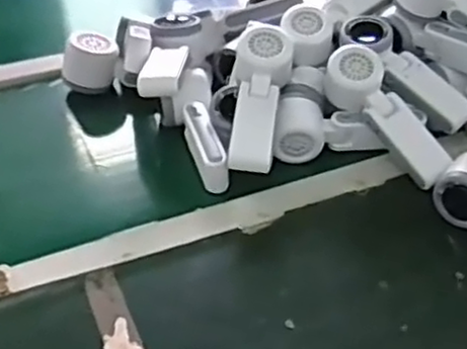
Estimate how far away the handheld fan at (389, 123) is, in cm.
72.3
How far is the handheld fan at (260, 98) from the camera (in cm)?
71.2
